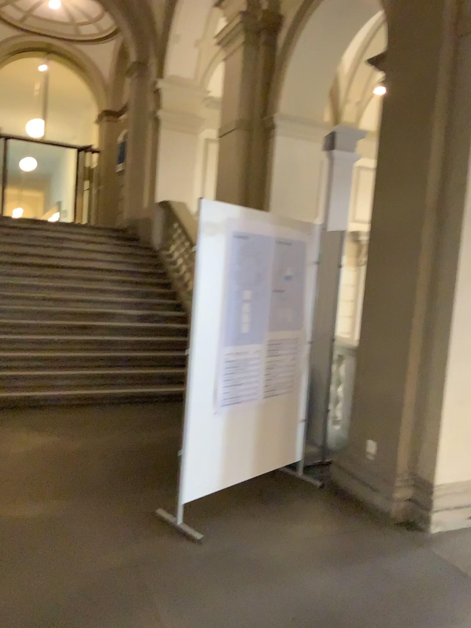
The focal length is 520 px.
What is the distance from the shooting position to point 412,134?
3432mm

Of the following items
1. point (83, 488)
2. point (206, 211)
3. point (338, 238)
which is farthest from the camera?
point (338, 238)

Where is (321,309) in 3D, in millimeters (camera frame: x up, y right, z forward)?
(25, 682, 4191)

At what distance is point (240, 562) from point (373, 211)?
2472mm

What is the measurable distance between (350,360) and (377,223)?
1.26m

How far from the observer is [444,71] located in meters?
3.22

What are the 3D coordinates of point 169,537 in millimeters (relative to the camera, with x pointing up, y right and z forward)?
(-1277, -382, 2959)

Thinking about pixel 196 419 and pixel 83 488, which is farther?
pixel 83 488

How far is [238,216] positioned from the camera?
324cm

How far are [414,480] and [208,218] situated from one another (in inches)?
83.8

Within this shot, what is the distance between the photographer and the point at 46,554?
2695mm

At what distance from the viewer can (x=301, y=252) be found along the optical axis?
12.3 ft

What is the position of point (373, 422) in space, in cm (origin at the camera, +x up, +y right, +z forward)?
(-76, 95, 362)

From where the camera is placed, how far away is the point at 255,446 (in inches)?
142

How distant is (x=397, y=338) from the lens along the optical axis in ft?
11.4

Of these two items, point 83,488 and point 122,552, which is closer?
point 122,552

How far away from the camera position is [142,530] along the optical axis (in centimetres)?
302

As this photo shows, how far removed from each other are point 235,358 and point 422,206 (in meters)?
1.53

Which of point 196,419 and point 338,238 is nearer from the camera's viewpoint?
point 196,419

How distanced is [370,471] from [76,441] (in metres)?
2.40

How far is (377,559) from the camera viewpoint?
2896 mm

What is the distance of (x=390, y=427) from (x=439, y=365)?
527mm

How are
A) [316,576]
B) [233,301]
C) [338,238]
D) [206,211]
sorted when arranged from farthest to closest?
1. [338,238]
2. [233,301]
3. [206,211]
4. [316,576]
